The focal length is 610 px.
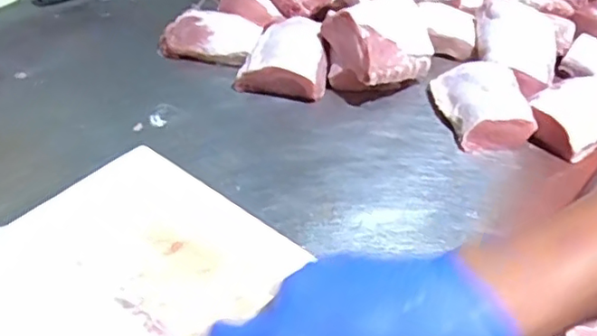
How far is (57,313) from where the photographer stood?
38.7cm

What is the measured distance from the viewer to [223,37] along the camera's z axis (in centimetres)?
106.6

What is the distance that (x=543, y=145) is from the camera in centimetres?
90.8

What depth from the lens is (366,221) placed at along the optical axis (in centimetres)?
79.1

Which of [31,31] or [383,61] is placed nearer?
[383,61]

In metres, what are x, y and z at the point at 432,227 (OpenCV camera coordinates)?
(0.174, 0.077, 0.792)

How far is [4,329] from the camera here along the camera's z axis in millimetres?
375

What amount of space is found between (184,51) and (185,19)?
0.222ft

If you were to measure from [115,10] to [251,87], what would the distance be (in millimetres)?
443

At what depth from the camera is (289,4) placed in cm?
110.7

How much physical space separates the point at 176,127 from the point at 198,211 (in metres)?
0.44

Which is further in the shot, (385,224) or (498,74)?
(498,74)

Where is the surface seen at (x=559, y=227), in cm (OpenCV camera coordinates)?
(12.8, 2.9, 30.0)

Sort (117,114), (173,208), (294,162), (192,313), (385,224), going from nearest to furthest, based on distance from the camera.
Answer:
(192,313) → (173,208) → (385,224) → (294,162) → (117,114)

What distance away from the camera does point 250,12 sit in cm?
110.1

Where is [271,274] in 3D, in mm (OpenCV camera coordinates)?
(-20, 82, 470)

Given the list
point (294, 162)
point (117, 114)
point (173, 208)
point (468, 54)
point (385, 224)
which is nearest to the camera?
point (173, 208)

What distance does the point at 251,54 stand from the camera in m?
1.01

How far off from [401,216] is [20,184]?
51.6 cm

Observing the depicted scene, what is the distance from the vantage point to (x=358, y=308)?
0.27 m

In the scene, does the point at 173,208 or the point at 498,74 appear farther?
the point at 498,74

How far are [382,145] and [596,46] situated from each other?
46.3cm

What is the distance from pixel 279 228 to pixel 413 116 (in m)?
0.32
